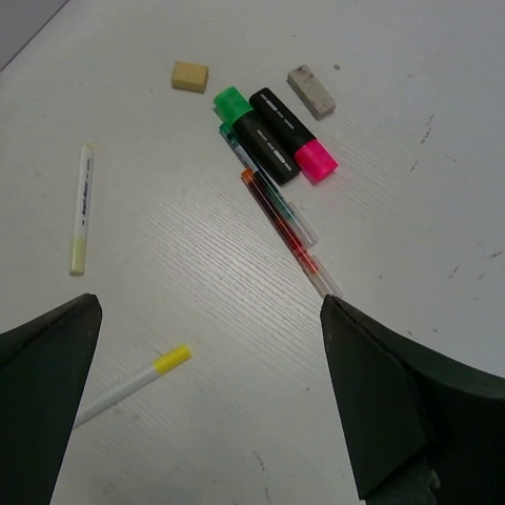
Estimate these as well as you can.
Q: Report the point-to-point distance between the pink-ended highlighter located at column 298, row 141 and the white pen located at column 78, row 244.
A: 21.6 centimeters
Q: Quick one: depth of the grey eraser located at column 303, row 81?
A: 39.6 centimeters
Q: Jaw opening for the pink-ended highlighter located at column 298, row 141?
A: 2.7 centimeters
Q: What's your best estimate of how long the pink-ended highlighter located at column 298, row 141 is?
A: 10.7 centimeters
